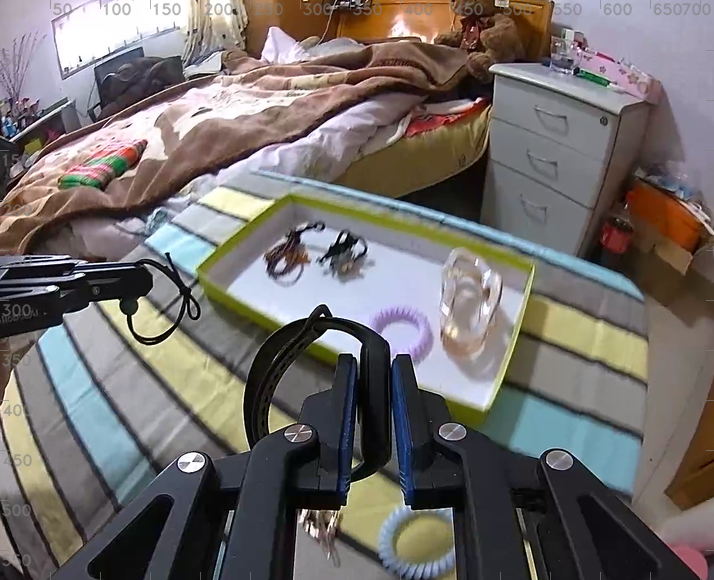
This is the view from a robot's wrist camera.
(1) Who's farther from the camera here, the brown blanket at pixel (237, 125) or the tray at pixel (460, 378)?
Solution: The brown blanket
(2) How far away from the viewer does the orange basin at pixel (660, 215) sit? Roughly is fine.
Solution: Around 0.73 meters
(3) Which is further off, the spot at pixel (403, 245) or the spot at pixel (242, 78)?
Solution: The spot at pixel (242, 78)
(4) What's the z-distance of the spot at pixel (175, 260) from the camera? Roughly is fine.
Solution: Around 0.37 meters
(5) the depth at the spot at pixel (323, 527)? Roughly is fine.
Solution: Around 0.18 meters
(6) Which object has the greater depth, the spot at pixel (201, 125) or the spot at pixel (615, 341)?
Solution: The spot at pixel (201, 125)
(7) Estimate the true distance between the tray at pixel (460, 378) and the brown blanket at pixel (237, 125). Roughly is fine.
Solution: Around 0.87 meters
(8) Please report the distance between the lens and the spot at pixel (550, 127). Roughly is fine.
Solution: Around 0.75 meters
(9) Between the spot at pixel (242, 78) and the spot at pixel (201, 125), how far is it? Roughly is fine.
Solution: Around 0.79 meters
